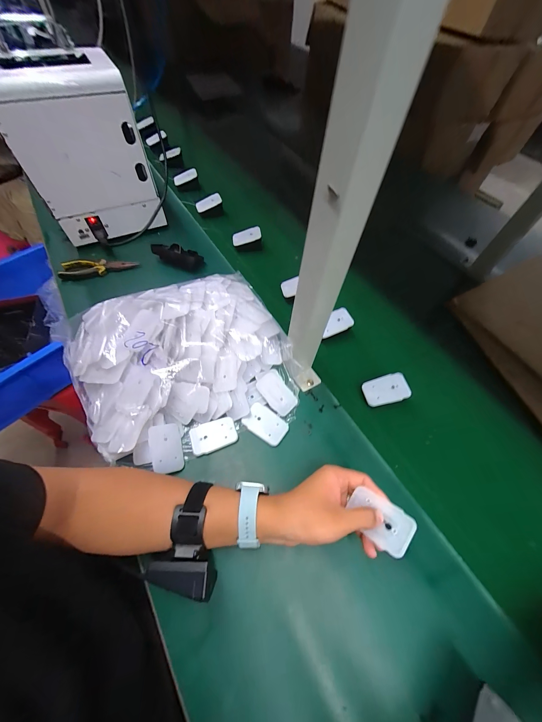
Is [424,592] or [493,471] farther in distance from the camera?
[493,471]

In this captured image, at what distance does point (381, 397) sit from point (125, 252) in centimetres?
63.8

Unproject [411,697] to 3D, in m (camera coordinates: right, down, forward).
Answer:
(0.148, 0.354, 0.280)

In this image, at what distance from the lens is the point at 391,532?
29.1 centimetres

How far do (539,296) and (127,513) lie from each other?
82.9 centimetres

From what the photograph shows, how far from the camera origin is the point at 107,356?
388 millimetres

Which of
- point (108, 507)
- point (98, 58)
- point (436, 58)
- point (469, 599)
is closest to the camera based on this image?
point (108, 507)

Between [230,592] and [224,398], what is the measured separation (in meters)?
0.240

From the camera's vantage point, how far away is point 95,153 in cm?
51.0

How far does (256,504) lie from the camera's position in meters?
0.306

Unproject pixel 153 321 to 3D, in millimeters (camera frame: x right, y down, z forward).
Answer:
(-188, -64, 426)

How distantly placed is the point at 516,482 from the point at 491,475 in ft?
0.110

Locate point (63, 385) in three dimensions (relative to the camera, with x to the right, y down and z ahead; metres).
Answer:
(-0.535, 0.063, 0.687)

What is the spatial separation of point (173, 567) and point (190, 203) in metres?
0.900

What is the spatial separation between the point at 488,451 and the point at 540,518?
4.00 inches

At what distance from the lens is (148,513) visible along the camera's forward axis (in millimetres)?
293

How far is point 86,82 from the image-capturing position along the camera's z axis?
427mm

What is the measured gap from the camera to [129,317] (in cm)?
42.3

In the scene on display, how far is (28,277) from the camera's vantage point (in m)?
0.795

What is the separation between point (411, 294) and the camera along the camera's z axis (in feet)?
2.461

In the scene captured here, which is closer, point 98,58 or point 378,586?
point 378,586

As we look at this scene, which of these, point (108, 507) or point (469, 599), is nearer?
point (108, 507)

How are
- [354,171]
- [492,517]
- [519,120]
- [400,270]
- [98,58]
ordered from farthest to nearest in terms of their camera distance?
1. [519,120]
2. [400,270]
3. [98,58]
4. [492,517]
5. [354,171]
